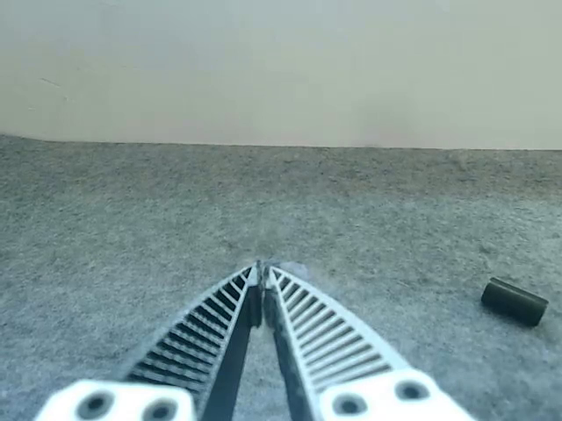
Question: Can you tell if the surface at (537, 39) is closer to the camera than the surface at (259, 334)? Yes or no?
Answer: No

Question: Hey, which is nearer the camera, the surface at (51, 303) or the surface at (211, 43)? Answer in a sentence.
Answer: Between the surface at (51, 303) and the surface at (211, 43), the one that comes first in depth is the surface at (51, 303).

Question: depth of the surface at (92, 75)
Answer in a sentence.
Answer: The distance between the lens and the surface at (92, 75) is 17.9 inches.

